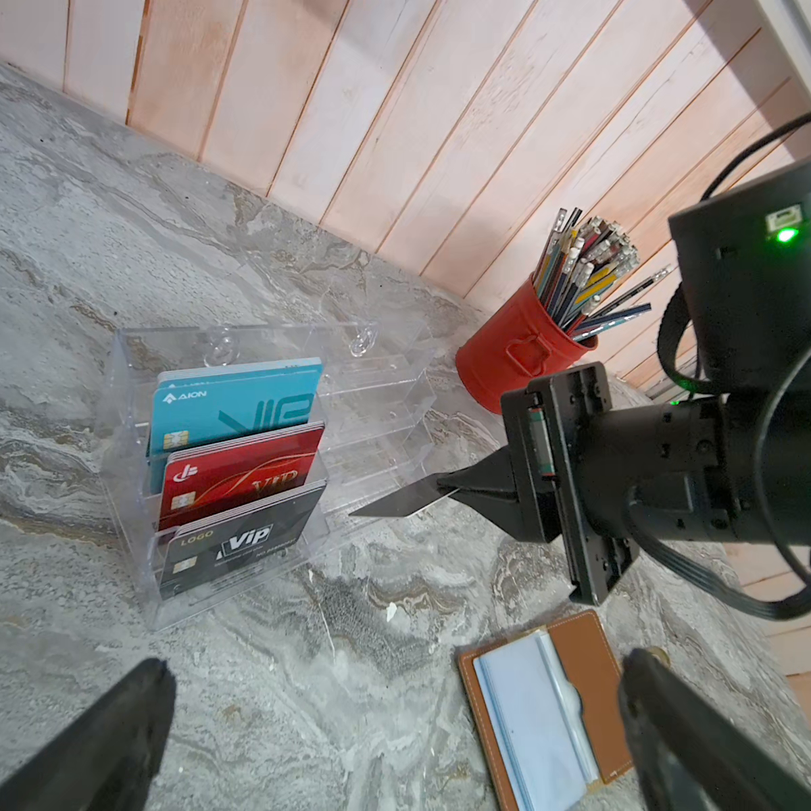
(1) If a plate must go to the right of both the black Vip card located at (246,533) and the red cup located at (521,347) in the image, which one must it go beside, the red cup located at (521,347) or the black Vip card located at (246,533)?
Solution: The red cup.
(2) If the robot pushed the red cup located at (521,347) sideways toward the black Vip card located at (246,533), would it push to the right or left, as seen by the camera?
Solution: Left.
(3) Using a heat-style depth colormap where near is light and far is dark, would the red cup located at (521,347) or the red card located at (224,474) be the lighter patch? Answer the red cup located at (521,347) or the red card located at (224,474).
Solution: The red card.
